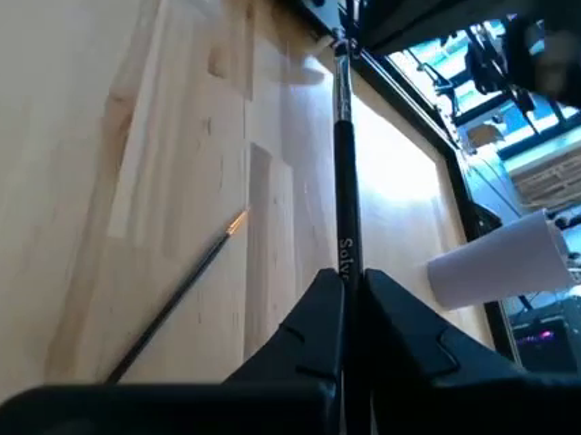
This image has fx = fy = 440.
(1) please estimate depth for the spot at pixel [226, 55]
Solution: 34.5 cm.
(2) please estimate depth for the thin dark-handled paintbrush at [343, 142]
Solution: 12.1 cm.
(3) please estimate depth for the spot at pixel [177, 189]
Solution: 25.4 cm.
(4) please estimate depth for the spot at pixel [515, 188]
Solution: 507.7 cm.
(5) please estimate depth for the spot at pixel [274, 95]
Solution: 37.4 cm.
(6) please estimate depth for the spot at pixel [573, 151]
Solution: 475.2 cm.
